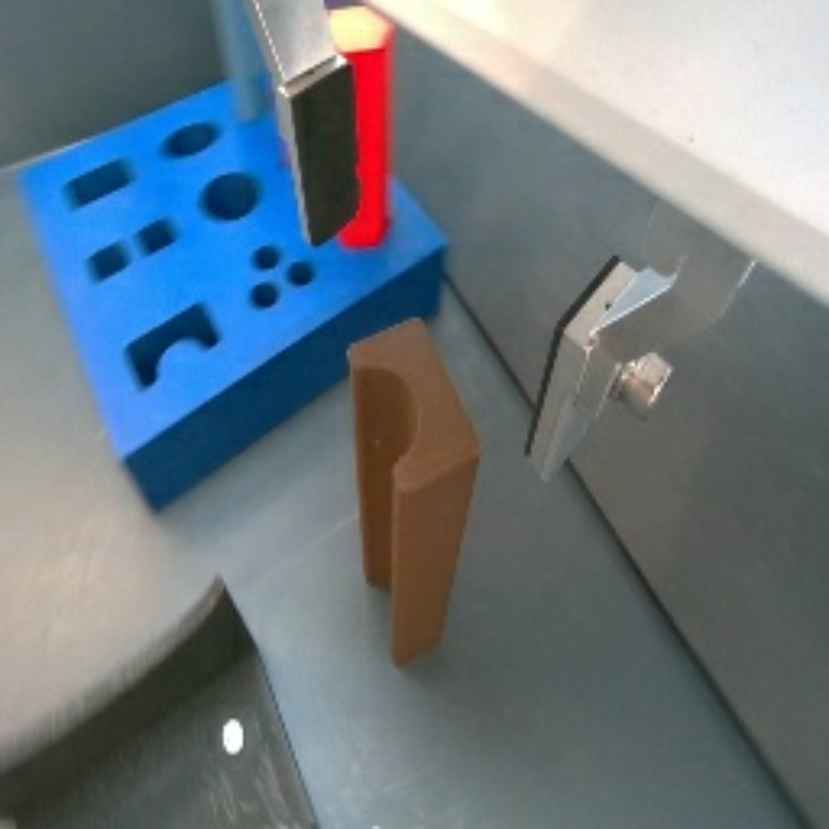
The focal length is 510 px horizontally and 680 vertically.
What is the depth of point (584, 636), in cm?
28.5
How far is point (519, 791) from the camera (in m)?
0.251
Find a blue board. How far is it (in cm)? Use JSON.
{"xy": [195, 306], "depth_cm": 32.0}
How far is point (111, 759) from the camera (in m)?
0.245
